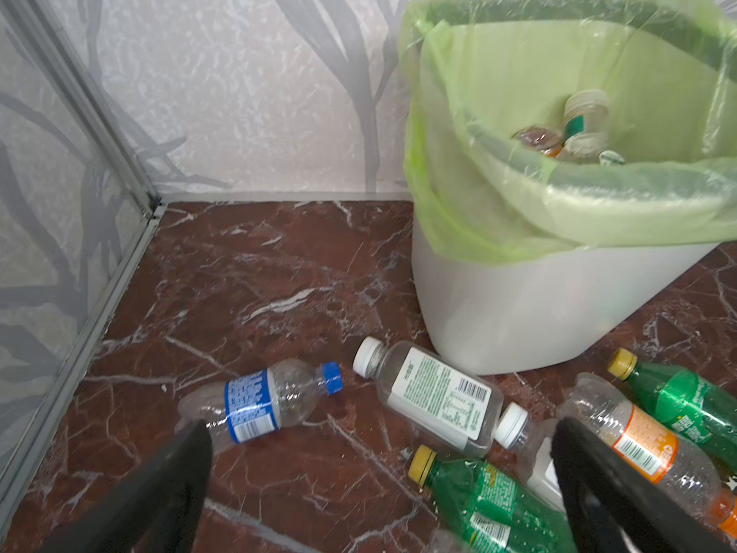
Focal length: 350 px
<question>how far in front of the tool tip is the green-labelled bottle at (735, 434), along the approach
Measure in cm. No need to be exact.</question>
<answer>The green-labelled bottle at (735, 434) lies ahead of the gripper tips, along the gripper axis, by 15 centimetres.</answer>
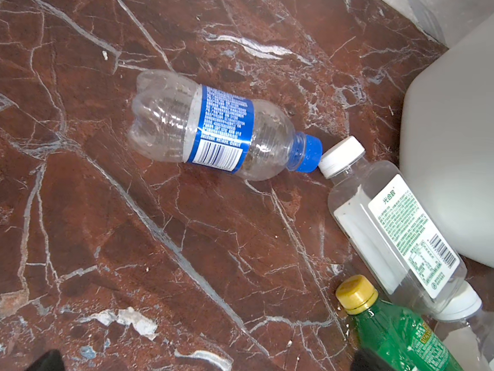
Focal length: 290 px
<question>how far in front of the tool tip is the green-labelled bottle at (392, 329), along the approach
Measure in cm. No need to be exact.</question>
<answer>The green-labelled bottle at (392, 329) lies ahead of the gripper tips, along the gripper axis, by 10 centimetres.</answer>
